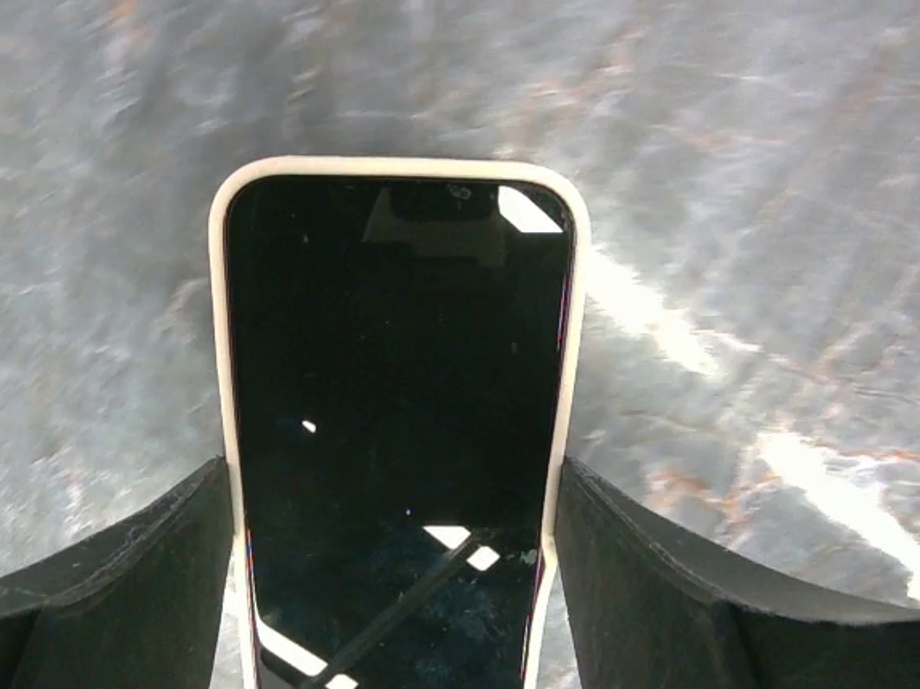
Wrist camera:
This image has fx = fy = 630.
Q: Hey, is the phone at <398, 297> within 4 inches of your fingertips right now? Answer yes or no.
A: yes
